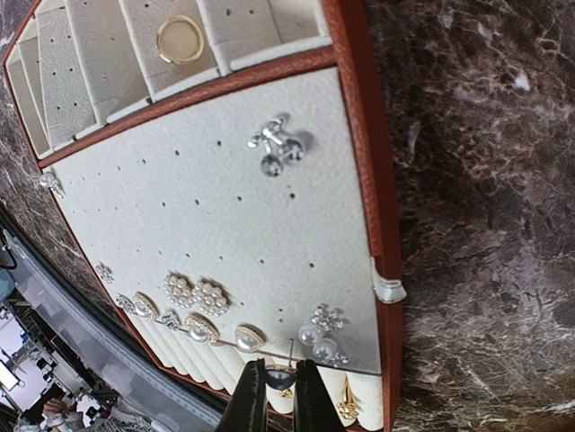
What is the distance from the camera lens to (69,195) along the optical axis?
0.381 ft

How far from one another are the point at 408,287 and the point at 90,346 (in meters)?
0.51

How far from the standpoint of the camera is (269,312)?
0.09 m

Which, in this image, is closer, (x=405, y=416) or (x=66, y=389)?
(x=405, y=416)

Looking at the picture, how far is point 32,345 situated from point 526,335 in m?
3.55

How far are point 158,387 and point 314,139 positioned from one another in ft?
1.22

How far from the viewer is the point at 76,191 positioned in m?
0.11

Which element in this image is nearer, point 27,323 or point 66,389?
point 66,389

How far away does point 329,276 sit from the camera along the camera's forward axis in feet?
0.24

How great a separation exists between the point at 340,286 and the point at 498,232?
4.8 centimetres

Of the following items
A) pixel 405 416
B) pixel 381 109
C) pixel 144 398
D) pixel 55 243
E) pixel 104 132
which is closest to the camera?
pixel 381 109

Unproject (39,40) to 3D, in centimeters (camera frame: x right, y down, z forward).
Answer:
(-9.0, -6.5, 7.8)

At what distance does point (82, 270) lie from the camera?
226 mm

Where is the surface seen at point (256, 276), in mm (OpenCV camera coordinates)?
(-6, 17, 85)

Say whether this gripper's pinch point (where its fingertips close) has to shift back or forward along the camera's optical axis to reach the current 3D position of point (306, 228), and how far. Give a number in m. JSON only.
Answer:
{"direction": "back", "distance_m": 0.026}

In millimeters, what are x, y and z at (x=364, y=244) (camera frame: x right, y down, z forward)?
(18, 6, 63)

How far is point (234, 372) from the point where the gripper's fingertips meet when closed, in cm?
5.0

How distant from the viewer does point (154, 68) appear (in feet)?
0.22

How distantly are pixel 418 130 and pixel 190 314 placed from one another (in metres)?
0.10

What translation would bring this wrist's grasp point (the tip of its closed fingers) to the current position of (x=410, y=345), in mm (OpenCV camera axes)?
(51, -1, 13)

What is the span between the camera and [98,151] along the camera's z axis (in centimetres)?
8.9

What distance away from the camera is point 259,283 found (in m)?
0.09

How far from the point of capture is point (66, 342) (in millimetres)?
595

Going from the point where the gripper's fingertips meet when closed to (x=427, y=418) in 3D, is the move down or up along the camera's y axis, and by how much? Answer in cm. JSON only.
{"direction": "down", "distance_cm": 5.9}

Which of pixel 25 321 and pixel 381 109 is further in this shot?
pixel 25 321

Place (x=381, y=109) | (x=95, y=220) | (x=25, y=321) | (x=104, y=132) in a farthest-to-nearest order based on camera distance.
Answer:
(x=25, y=321), (x=95, y=220), (x=104, y=132), (x=381, y=109)

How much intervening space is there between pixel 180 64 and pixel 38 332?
3.53 m
